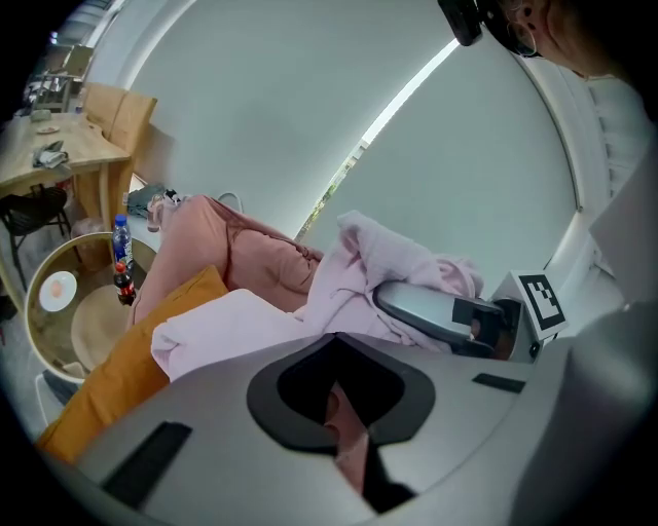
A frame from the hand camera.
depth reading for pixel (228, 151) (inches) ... 21.9
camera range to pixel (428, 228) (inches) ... 24.6
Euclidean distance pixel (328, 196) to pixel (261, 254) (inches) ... 15.6
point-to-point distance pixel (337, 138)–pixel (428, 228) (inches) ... 21.7
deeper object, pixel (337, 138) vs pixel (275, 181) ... pixel (275, 181)
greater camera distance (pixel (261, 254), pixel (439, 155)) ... pixel (439, 155)
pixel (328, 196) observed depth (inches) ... 23.6
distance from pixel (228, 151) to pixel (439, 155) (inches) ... 36.4
